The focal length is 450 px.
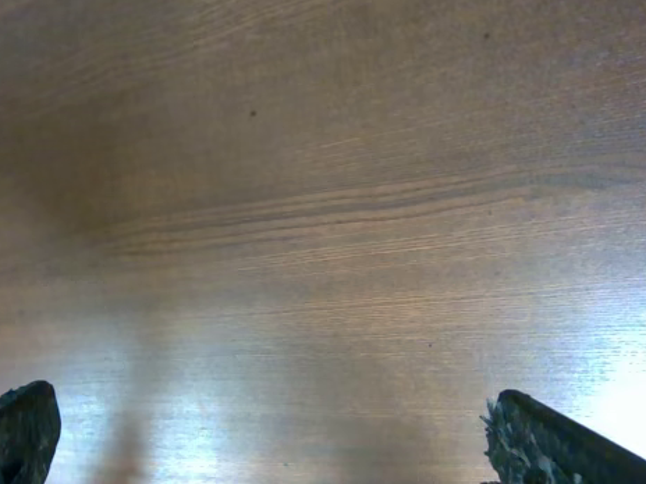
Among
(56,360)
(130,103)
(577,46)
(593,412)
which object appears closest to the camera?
(577,46)

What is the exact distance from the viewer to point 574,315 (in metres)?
0.358

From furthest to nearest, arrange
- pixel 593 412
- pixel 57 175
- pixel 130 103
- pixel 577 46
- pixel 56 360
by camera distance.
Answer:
pixel 56 360 > pixel 57 175 > pixel 130 103 > pixel 593 412 > pixel 577 46

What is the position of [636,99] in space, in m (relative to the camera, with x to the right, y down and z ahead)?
(0.208, -0.095, 0.320)

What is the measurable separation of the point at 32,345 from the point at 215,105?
0.375 meters

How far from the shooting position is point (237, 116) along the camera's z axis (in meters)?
0.389

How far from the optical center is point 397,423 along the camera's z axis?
16.30 inches

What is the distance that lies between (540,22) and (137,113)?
337 mm

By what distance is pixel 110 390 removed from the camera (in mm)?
494

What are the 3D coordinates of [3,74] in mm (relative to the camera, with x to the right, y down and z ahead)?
(-334, -176, 440)

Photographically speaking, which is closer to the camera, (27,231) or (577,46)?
(577,46)

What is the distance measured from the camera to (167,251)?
0.435 meters

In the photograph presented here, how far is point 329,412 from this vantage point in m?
0.429

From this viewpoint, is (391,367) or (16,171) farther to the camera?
(16,171)

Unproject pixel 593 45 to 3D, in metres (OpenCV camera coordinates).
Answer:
(0.180, -0.132, 0.319)

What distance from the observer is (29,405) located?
79mm

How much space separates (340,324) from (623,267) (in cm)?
21.6

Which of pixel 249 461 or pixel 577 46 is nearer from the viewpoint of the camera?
pixel 577 46

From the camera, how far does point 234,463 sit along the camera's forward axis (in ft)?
1.545

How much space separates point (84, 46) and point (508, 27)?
0.369 m

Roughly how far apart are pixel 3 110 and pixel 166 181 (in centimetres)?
21.1

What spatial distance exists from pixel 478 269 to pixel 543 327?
6.6cm

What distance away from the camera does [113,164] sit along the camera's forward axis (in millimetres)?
430
